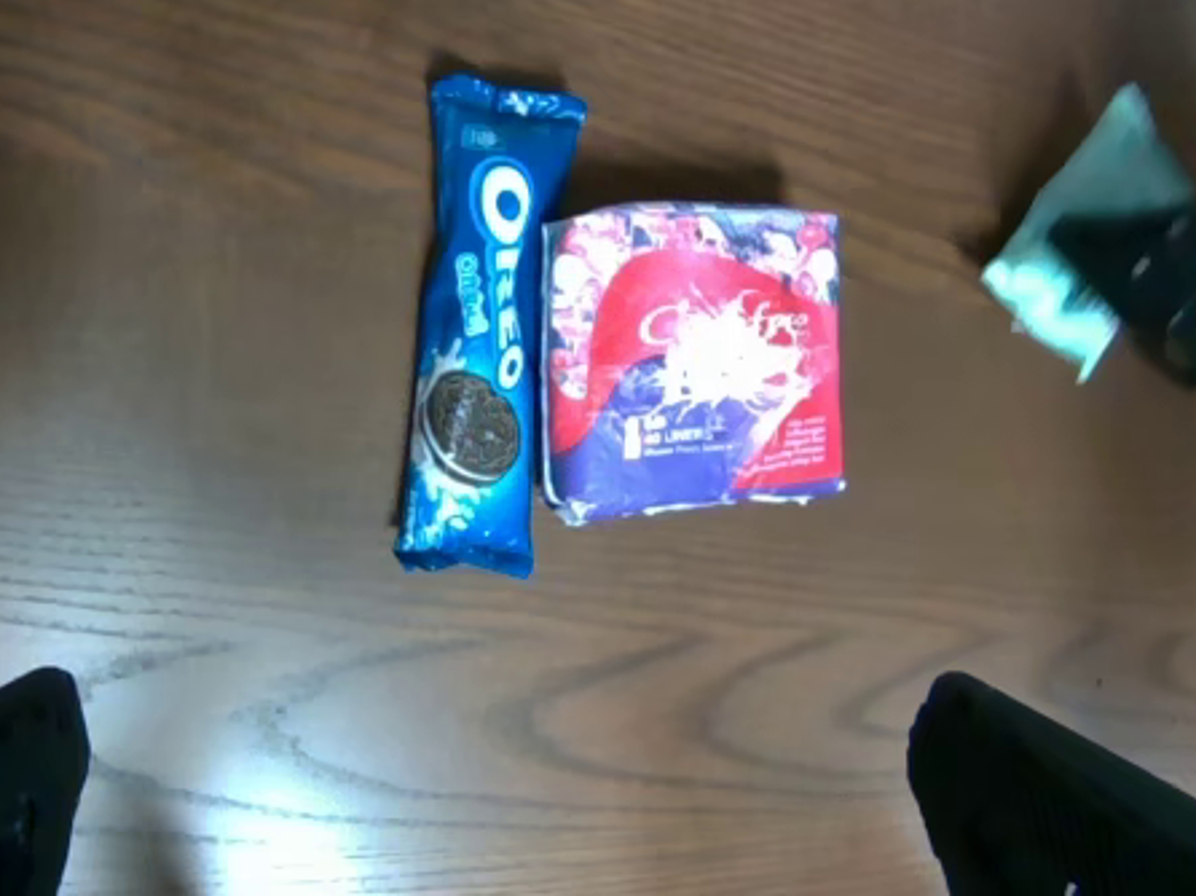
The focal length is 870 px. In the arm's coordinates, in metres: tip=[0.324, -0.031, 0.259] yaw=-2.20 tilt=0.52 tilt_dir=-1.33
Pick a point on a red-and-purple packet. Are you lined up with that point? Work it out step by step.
Red-and-purple packet: pixel (690, 288)
Spot straight below the gripper: (257, 454)
Offset right in the picture ≈ 0.157 m
Offset up in the picture ≈ 0.068 m
Picture right, in the arm's axes = (cos(yaw), sin(yaw)) = (cos(-2.20), sin(-2.20)) = (-0.589, -0.808)
Picture up, in the arm's axes = (-sin(yaw), cos(yaw)) = (0.808, -0.589)
Move = offset right * picture right + offset up * picture up = 0.157 * (-0.589, -0.808) + 0.068 * (0.808, -0.589) = (-0.038, -0.167) m
Goal = tip + move = (0.324, -0.031) + (-0.038, -0.167) = (0.286, -0.198) m
Length of the move = sqrt((-0.038)^2 + (-0.167)^2) = 0.171 m
Lined up (within 0.02 m)? 0.171 >= 0.02, so no
